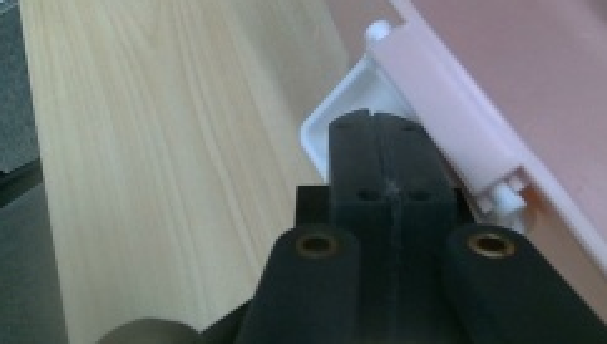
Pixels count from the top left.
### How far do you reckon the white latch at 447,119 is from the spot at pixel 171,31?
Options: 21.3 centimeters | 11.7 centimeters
21.3 centimeters

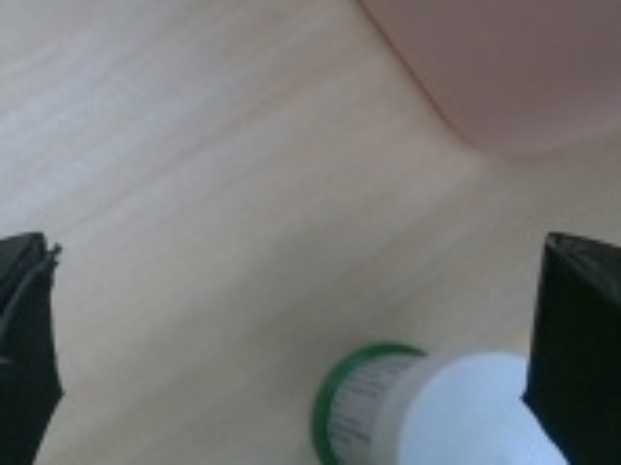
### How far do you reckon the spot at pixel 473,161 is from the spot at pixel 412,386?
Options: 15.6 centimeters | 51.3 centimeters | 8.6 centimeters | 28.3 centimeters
8.6 centimeters

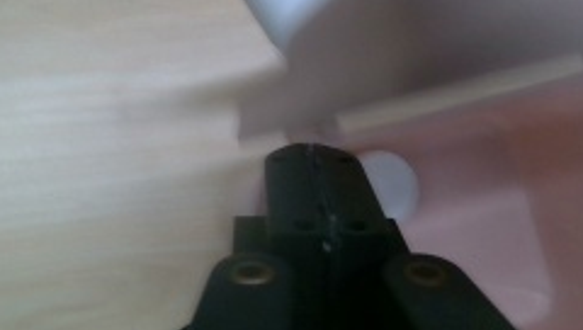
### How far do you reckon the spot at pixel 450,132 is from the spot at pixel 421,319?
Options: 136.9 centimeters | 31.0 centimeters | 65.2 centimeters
31.0 centimeters

